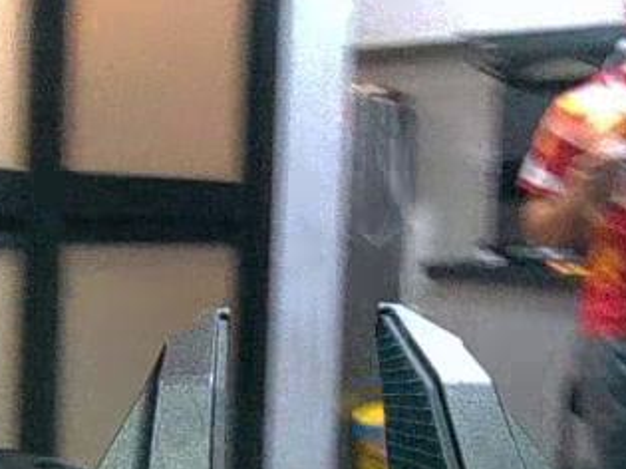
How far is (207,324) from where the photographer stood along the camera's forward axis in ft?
0.328

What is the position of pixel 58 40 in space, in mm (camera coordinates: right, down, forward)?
(-285, -217, 877)

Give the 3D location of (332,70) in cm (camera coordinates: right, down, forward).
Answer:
(2.7, -25.1, 124.3)

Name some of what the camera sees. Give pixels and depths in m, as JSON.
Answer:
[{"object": "dark doorframe", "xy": [56, 94], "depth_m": 0.880}]

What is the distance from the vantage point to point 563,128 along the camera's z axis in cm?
154.6

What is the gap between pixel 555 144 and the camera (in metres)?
1.553

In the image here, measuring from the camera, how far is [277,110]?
1130 mm

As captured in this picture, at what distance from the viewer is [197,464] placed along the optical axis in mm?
77

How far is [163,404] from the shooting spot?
8.4cm

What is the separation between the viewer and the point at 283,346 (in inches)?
46.35

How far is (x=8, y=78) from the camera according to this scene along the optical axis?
0.835 meters
